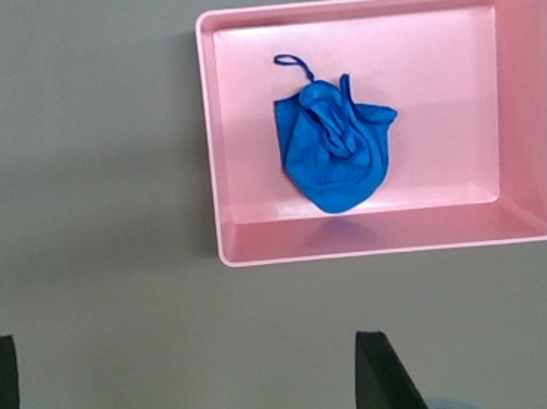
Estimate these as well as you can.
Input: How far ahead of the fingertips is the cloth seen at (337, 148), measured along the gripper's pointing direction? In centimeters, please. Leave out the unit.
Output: 41.8
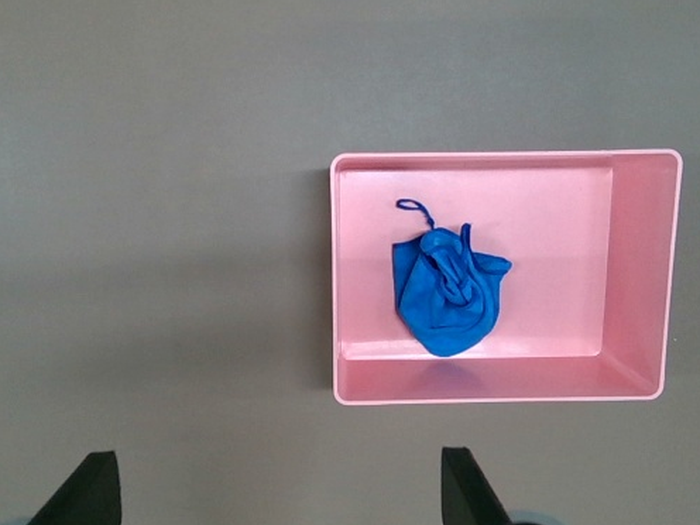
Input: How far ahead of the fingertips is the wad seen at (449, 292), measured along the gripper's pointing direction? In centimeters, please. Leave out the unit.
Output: 40.3
